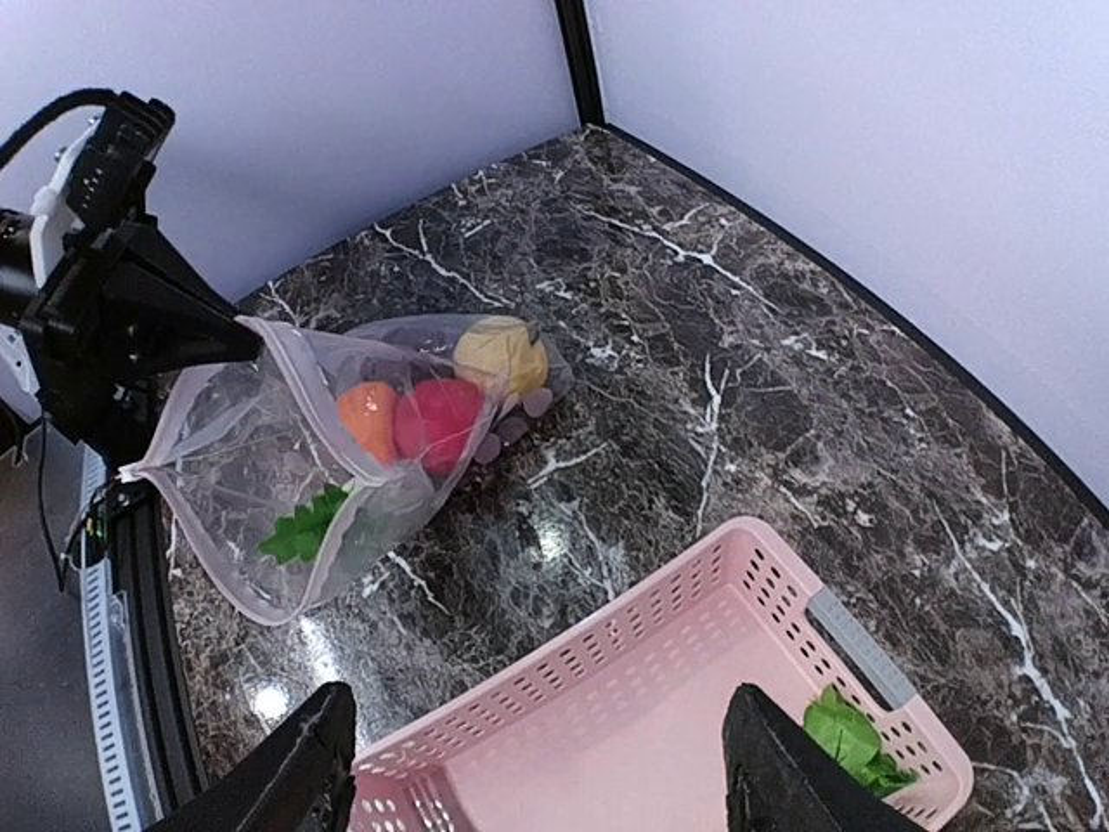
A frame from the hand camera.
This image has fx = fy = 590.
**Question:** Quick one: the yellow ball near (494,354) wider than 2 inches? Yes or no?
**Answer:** Yes.

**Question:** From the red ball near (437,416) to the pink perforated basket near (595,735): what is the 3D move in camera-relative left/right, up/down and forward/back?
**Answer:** 4 inches to the right, 8 inches down, 4 inches back.

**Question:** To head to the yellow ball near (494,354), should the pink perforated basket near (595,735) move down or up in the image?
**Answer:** Up.

